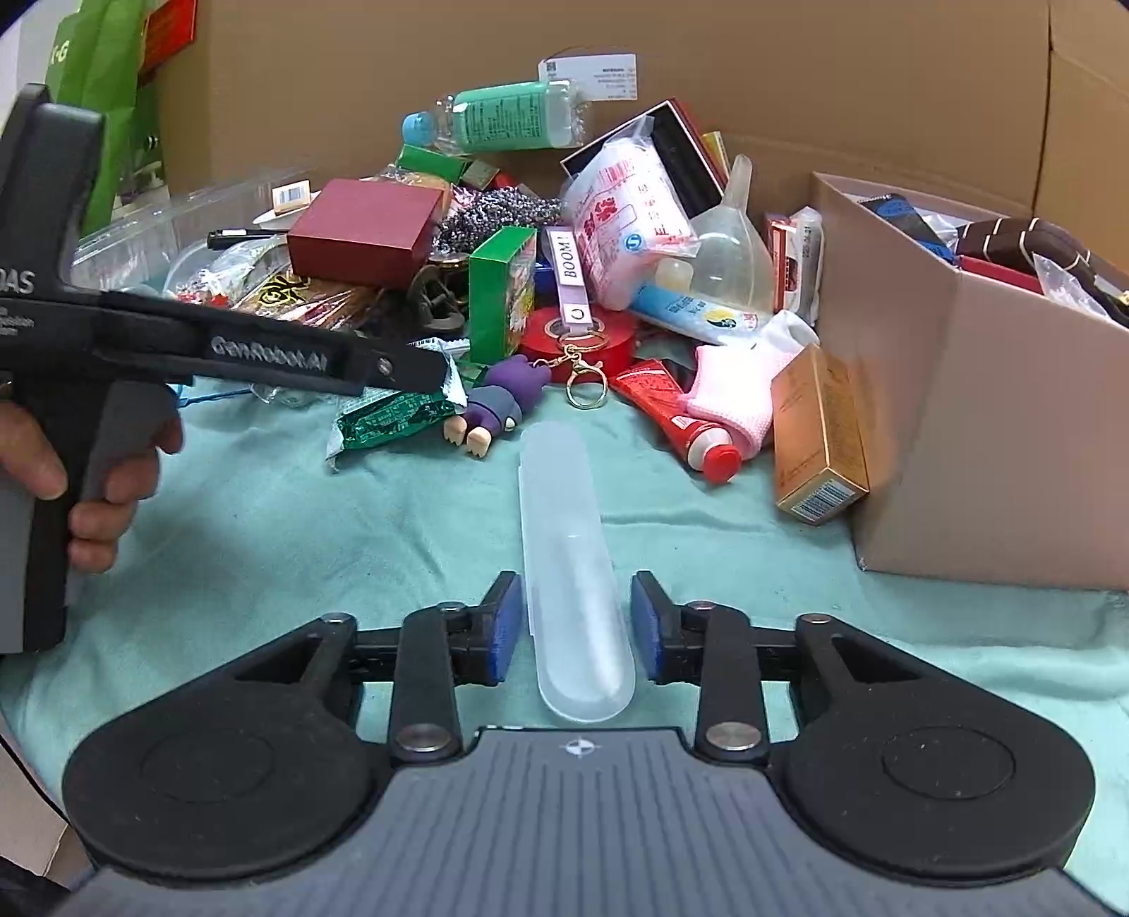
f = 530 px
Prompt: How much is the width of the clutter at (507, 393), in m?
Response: about 0.029 meters

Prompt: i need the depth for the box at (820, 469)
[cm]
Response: about 18.5 centimeters

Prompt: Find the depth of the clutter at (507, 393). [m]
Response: about 0.254 meters

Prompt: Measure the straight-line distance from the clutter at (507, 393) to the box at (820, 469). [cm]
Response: about 14.8 centimeters

